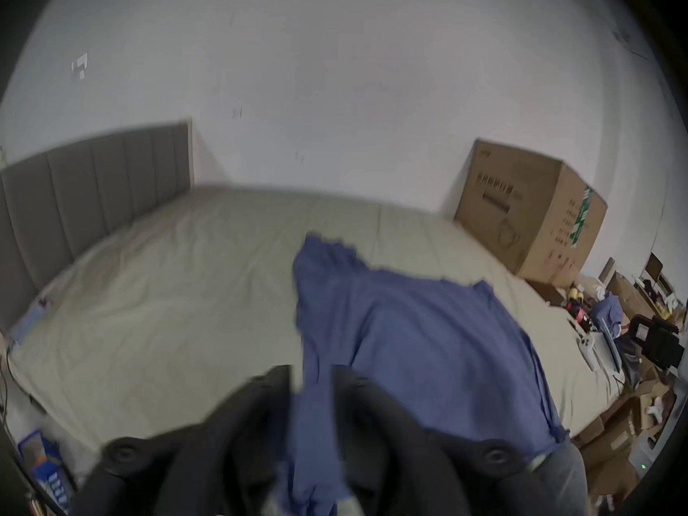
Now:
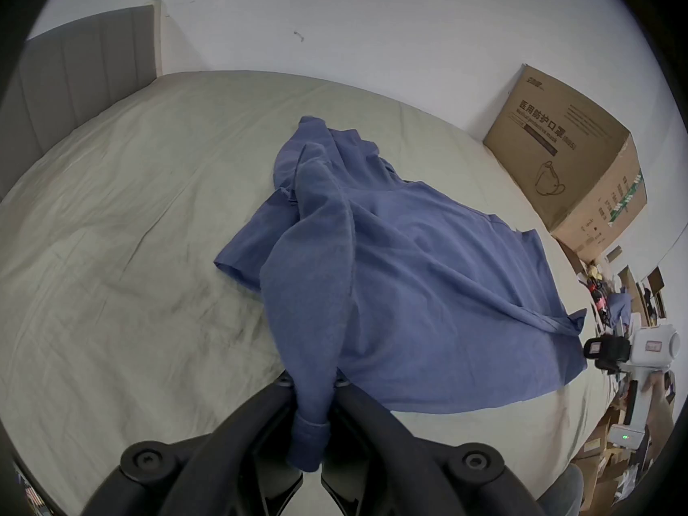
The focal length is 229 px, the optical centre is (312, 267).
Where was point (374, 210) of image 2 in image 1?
[351, 289]
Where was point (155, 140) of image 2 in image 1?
[213, 246]
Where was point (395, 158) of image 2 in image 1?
[369, 254]
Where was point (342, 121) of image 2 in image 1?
[334, 230]
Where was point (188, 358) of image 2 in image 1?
[257, 359]
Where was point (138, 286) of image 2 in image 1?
[225, 328]
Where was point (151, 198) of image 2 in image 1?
[223, 285]
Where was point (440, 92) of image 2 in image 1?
[411, 186]
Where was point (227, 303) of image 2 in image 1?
[276, 335]
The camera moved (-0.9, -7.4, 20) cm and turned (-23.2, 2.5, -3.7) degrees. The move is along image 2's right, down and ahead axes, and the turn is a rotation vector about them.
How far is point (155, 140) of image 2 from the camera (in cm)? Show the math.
Same point in image 1: (213, 246)
Lens distortion: too large to triangulate
Depth by eye ≈ 29.3 cm
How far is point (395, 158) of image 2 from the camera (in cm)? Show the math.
Same point in image 1: (369, 254)
Lens distortion: too large to triangulate
Depth by eye ≈ 37.8 cm
